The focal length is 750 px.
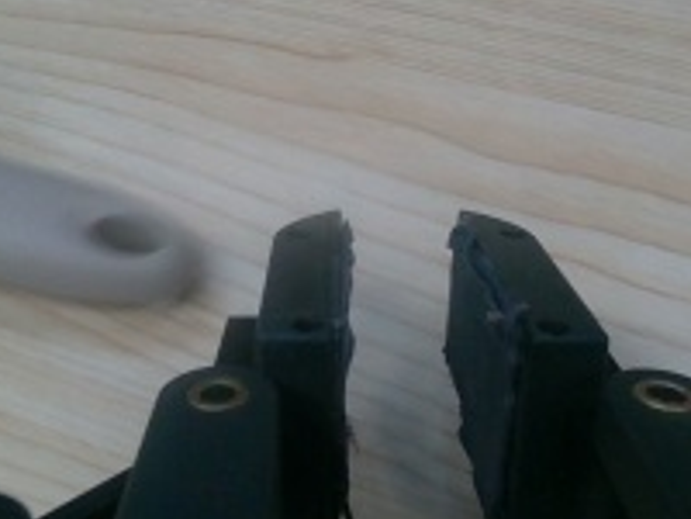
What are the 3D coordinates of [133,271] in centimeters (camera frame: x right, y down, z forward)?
(-3.7, 0.2, 13.0)

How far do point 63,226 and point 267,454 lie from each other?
0.080m

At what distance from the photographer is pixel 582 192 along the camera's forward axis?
0.478 feet

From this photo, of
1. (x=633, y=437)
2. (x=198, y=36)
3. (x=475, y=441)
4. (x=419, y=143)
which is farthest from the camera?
(x=198, y=36)

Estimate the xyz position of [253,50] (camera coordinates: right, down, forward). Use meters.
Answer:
(-0.022, -0.049, 0.176)

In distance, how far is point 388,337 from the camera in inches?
5.15

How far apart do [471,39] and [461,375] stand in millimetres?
99

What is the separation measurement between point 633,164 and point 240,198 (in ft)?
0.256

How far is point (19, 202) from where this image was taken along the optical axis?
131 mm

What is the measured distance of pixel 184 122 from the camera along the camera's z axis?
0.540 feet

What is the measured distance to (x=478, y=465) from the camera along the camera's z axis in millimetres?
87

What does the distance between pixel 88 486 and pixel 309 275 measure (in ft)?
0.197

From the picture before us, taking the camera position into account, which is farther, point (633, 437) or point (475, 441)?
point (475, 441)

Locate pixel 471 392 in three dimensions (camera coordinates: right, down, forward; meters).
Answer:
(0.015, 0.016, 0.090)

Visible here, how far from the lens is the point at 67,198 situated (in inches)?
5.24

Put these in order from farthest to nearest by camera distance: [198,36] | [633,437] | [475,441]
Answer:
1. [198,36]
2. [475,441]
3. [633,437]

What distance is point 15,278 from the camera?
0.431 feet

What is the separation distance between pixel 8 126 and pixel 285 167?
0.067m

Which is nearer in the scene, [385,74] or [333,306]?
[333,306]

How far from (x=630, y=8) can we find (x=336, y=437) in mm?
140

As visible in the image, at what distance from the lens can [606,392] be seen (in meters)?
0.074

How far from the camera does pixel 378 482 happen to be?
0.117m

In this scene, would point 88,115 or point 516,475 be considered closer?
point 516,475
